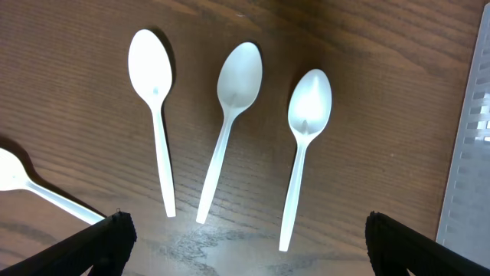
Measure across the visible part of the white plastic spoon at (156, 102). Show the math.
True size ≈ 14.4 cm
Edges: (142, 30), (173, 188)
Size in the image = √((173 − 142)² + (188 − 30)²) = 161 px
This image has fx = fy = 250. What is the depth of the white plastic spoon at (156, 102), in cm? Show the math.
Depth = focal length × true size / size in the image = 250 × 14.4 / 161 = 22.4 cm
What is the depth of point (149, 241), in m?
0.233
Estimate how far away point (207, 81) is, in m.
0.231
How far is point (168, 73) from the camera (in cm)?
22.2
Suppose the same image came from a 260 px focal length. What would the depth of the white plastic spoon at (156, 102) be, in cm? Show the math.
Depth = focal length × true size / size in the image = 260 × 14.4 / 161 = 23.3 cm
